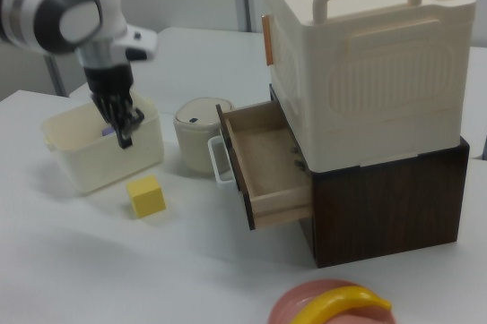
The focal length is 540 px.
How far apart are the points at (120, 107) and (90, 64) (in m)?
0.093
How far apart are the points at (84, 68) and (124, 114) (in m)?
0.100
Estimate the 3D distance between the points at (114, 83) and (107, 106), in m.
0.073
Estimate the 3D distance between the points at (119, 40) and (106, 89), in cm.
8.9
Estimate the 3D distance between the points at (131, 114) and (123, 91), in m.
0.039
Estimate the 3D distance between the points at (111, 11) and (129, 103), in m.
0.161
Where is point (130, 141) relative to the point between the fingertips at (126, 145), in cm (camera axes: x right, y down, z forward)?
1.1, -0.6, -1.5
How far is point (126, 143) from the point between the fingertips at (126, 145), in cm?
2.1
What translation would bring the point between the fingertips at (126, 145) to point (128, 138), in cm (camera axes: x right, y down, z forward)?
0.9, -1.2, -2.2
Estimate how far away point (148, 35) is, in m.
0.861
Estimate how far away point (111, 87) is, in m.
0.873
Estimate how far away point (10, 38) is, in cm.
75.3
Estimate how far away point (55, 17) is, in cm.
71.2
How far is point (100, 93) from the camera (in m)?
0.881
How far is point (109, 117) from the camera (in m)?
0.943
